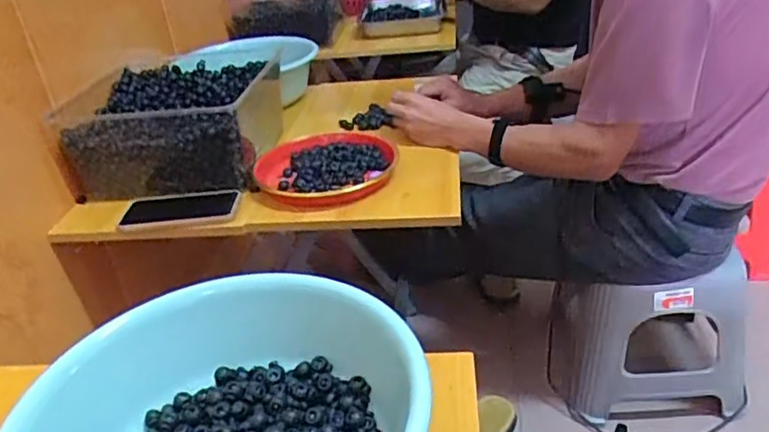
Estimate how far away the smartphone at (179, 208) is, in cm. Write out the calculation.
Opposite edges: (121, 217), (237, 205)
Actual size across the view ~ 16.9 cm
Size in pixels = sqrt((237 - 121)**2 + (217 - 205)**2) = 117 px
Focal length ~ 620 px
Depth = focal length * actual size / size in pixels = 620 * 16.9 / 117 = 89.6 cm
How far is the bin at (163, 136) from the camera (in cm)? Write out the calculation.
Opposite edges: (50, 145), (283, 116)
Actual size across the view ~ 38.8 cm
Size in pixels = sqrt((283 - 50)**2 + (145 - 116)**2) = 235 px
Depth = focal length * actual size / size in pixels = 620 * 38.8 / 235 = 102.4 cm
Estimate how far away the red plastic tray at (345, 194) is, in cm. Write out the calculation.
Opposite edges: (255, 182), (397, 157)
Actual size across the view ~ 22.3 cm
Size in pixels = sqrt((397 - 255)**2 + (182 - 157)**2) = 144 px
Depth = focal length * actual size / size in pixels = 620 * 22.3 / 144 = 96.0 cm
